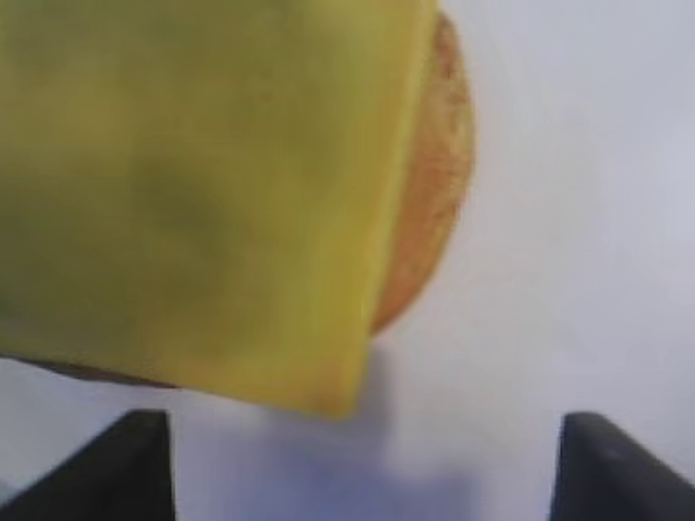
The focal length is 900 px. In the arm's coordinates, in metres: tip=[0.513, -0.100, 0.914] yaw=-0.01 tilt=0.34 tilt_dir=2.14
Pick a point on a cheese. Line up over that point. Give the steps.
Cheese: at (170, 105)
Going straight down, the gripper lands at: (429, 373)
Gap right in the picture ≈ -0.043 m
Gap up in the picture ≈ 0.055 m
Picture right, in the arm's axes = (cos(yaw), sin(yaw)) = (cos(-0.01), sin(-0.01)) = (1.000, -0.010)
Picture up, in the arm's axes = (-sin(yaw), cos(yaw)) = (0.010, 1.000)
Move = gap right × picture right + gap up × picture up = -0.043 × (1.000, -0.010) + 0.055 × (0.010, 1.000) = (-0.042, 0.055) m
Goal = tip + move = (0.513, -0.100) + (-0.042, 0.055) = (0.471, -0.045) m
Length of the move = √((-0.042)² + 0.055²) = 0.069 m
Lined up before the move (within 0.02 m)? 0.069 ≥ 0.02, so no
